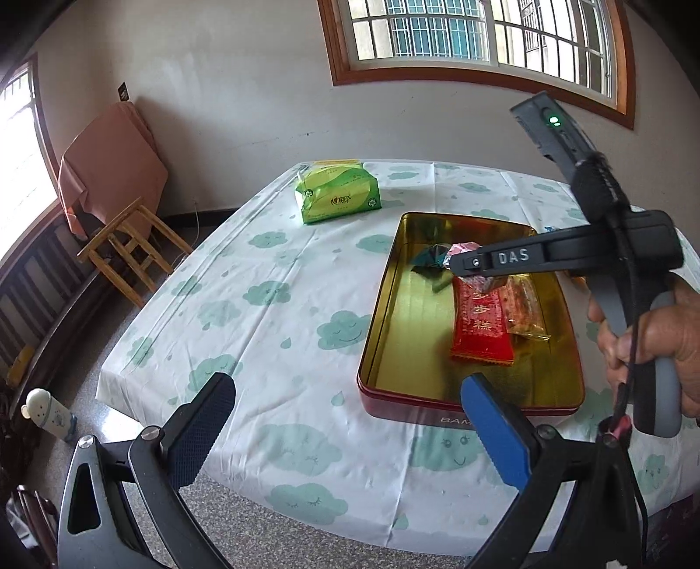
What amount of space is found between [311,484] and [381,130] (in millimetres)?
1354

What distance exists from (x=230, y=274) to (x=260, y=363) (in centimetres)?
17.4

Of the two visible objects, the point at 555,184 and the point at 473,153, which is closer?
the point at 555,184

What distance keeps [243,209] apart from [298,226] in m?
0.192

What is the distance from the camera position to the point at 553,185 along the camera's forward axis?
0.471 metres

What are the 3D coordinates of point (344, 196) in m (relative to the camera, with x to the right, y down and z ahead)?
(-0.007, -0.161, 0.411)

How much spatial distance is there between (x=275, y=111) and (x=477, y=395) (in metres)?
1.574

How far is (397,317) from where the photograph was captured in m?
0.272

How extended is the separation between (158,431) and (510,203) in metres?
0.551

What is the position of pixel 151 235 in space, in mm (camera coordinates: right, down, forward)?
(-1682, -529, 1809)

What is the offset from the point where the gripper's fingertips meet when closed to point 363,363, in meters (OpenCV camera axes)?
(0.011, 0.012, 0.055)

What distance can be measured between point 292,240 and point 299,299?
0.131 m

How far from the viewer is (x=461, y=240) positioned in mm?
324

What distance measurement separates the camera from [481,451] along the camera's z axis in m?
0.167

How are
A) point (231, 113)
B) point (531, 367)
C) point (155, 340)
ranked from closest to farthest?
point (531, 367)
point (155, 340)
point (231, 113)

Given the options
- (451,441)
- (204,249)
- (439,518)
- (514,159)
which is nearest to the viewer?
(439,518)

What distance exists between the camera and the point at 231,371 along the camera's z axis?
253mm

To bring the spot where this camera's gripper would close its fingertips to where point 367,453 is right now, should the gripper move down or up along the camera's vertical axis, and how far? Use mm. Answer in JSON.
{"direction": "down", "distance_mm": 86}

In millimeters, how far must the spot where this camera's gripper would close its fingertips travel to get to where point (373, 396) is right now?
58

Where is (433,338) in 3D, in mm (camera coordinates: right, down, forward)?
(82, 39, 248)

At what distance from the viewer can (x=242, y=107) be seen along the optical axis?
1186 mm

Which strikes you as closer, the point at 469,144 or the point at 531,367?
the point at 531,367

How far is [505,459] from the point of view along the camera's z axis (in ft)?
0.208

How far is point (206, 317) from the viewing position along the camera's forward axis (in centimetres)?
31.5

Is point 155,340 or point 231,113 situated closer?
point 155,340

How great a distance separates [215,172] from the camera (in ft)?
5.158

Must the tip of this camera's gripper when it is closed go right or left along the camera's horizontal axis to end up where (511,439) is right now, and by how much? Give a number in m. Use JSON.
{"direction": "right", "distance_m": 0.051}
